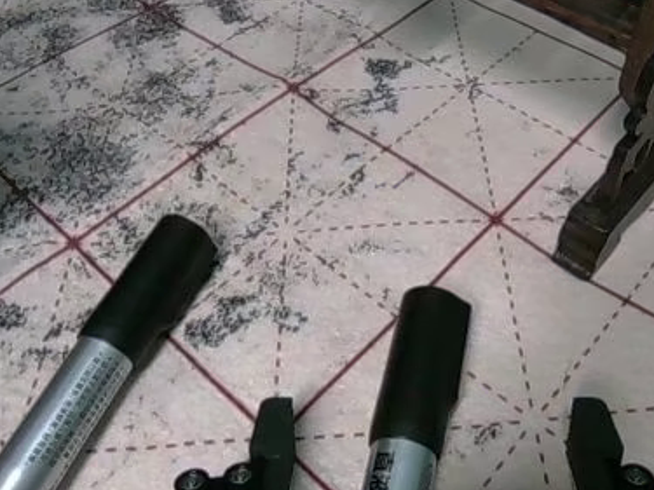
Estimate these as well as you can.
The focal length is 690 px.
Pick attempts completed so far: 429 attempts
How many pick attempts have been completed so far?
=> 429 attempts
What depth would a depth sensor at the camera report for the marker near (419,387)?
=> 6.9 inches.
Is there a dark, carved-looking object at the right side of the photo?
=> Yes, a dark, carved-looking object is at the right side.
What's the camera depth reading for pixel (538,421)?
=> 7.3 inches.
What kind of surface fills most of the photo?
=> A pale surface with reddish lines and dark speckles
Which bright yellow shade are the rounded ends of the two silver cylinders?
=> Black
